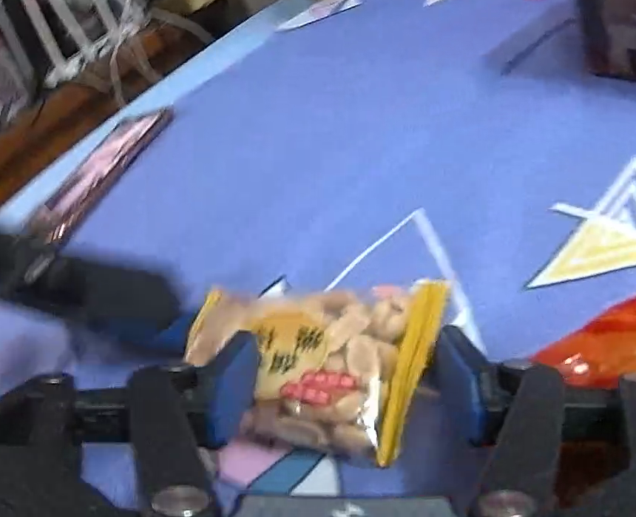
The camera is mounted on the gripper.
depth at the yellow peanut packet located at (327, 367) = 0.153 m.
the spot at (307, 72) distance from viewpoint = 0.392 m.
spatial distance the yellow peanut packet located at (327, 367) to the spot at (516, 379) = 0.068 m.
depth at the spot at (156, 104) = 0.498 m.
